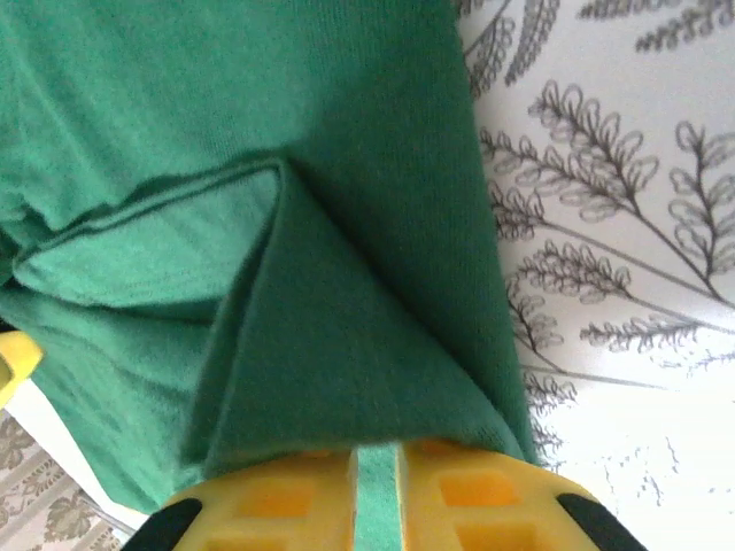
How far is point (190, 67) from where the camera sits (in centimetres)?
7.9

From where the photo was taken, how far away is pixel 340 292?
0.252 ft

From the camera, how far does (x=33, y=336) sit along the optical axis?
186 millimetres

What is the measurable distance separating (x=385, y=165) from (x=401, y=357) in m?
0.032

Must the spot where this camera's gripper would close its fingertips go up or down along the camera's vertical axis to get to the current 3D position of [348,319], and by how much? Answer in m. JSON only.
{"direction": "up", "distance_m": 0.028}

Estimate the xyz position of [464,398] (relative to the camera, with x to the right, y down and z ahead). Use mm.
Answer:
(16, 21, 77)

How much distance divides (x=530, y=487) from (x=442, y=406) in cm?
1.7

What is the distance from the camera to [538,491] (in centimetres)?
6.4

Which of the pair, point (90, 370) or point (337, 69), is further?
point (90, 370)

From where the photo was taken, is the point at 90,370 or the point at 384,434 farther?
the point at 90,370

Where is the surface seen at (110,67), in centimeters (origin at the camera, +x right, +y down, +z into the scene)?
(-5.0, -4.0, 8.6)

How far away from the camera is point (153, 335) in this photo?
12.5 cm

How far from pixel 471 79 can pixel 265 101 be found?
0.114 feet

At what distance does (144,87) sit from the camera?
0.086 m

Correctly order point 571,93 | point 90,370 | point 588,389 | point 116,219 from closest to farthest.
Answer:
point 571,93 → point 588,389 → point 116,219 → point 90,370

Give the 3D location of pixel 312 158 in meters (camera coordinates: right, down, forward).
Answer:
(-0.010, -0.020, 0.079)

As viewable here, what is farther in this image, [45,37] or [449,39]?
[45,37]

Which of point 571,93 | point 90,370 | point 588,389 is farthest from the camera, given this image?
point 90,370

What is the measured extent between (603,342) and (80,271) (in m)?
0.131

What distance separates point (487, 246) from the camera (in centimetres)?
7.5

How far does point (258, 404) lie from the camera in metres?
0.068

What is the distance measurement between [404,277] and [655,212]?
0.040 m

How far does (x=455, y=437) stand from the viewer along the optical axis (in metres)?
0.075

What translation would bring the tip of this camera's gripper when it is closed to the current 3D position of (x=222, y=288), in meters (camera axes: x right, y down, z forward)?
(-0.036, -0.032, 0.013)

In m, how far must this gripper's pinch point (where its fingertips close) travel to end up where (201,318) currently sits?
0.058

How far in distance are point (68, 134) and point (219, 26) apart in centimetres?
5.2

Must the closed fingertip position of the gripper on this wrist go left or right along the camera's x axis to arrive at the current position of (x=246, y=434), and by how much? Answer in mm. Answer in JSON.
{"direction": "left", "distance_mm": 20}
